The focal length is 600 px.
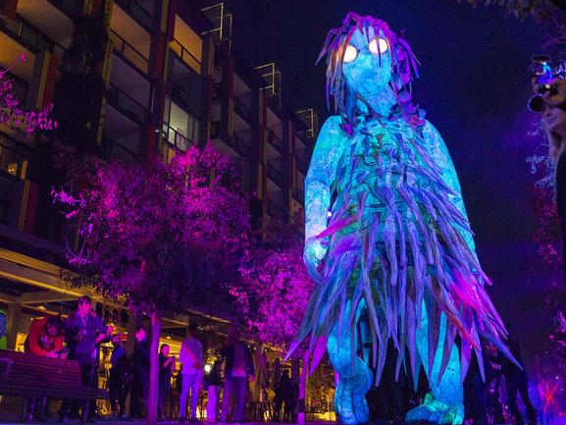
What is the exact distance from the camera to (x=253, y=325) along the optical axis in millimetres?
18792

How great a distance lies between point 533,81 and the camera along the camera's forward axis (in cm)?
224

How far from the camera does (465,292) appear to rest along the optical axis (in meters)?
5.21

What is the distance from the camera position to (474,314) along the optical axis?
5281 millimetres

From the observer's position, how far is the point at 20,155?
18247 millimetres

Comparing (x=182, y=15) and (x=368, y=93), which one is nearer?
(x=368, y=93)

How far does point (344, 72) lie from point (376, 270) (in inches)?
80.8

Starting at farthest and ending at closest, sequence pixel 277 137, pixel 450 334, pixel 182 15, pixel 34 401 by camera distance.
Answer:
pixel 277 137 > pixel 182 15 > pixel 34 401 > pixel 450 334

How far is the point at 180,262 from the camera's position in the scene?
10.8 meters

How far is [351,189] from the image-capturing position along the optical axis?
576 centimetres

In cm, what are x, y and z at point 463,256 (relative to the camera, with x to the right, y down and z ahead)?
(164, 40, 539)

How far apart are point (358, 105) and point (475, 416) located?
3.26 m

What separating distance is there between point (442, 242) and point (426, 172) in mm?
681

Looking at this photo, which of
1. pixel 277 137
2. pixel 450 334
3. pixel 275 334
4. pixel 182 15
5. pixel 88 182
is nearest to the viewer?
pixel 450 334

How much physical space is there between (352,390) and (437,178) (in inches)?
83.7

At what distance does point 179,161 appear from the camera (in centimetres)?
1360

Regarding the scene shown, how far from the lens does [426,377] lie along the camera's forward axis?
5.99 m

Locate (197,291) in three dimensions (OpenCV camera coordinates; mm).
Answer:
(-1615, 1485, 11295)

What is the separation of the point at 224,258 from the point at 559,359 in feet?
41.8

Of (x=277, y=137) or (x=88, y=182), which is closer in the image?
(x=88, y=182)

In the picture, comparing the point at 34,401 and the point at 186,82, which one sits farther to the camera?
the point at 186,82

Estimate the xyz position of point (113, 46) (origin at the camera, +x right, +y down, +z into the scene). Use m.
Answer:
(-5.89, -5.76, 20.74)

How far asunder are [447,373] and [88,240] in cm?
929
